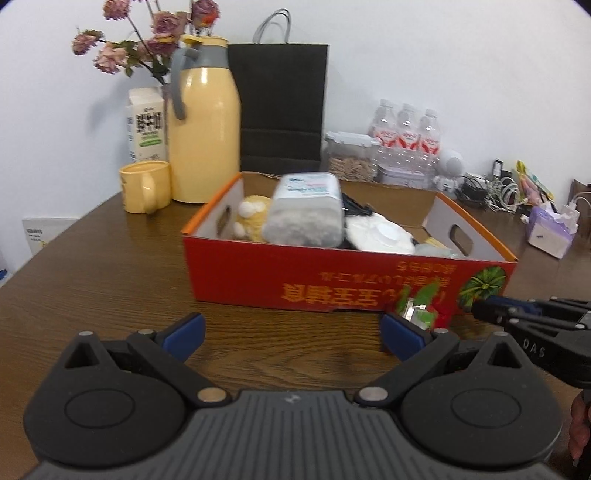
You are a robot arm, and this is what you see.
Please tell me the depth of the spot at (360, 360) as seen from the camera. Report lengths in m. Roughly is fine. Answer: About 0.20 metres from the camera.
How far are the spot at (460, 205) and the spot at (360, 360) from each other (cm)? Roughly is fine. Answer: Around 59 centimetres, point to point.
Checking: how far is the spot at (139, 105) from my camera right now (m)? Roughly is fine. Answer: Approximately 0.45 metres.
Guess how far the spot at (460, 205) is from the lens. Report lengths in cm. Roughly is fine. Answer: The depth is 62 centimetres.
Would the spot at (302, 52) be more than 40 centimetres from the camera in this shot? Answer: yes
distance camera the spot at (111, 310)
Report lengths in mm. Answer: 225 millimetres from the camera.
